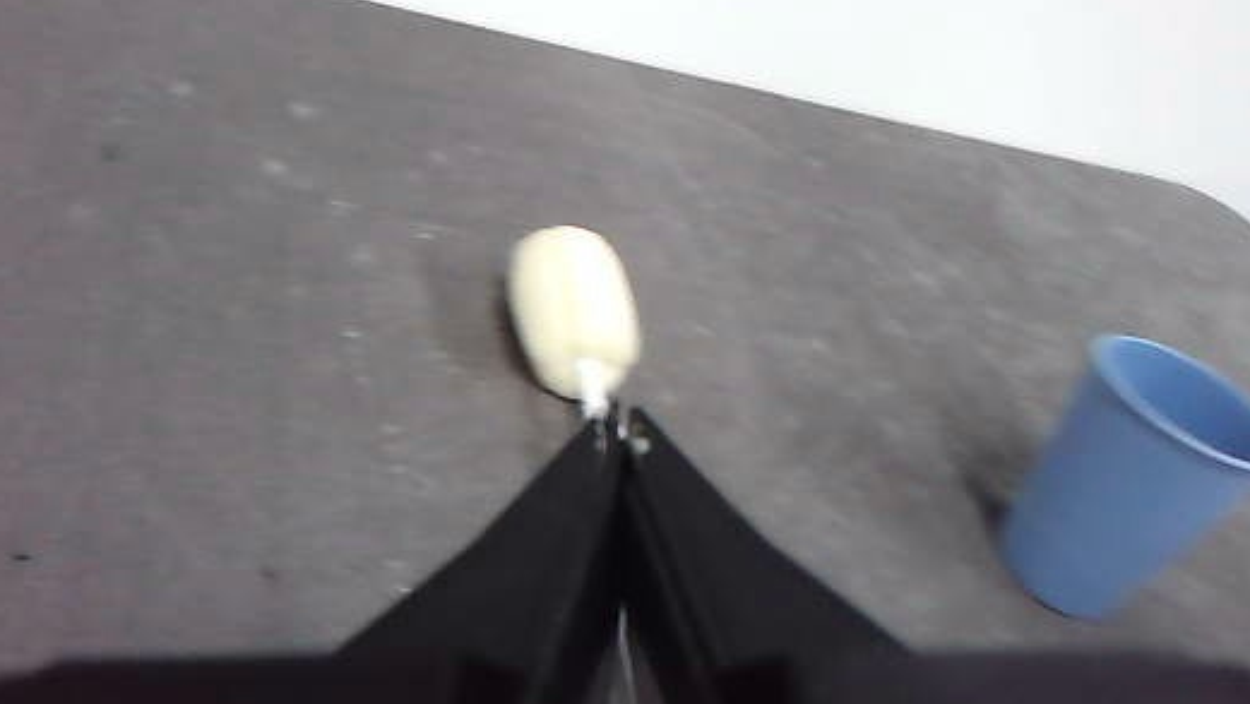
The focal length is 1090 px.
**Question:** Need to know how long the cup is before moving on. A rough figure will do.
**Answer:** approximately 130 millimeters

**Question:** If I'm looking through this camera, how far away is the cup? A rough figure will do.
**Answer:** approximately 445 millimeters

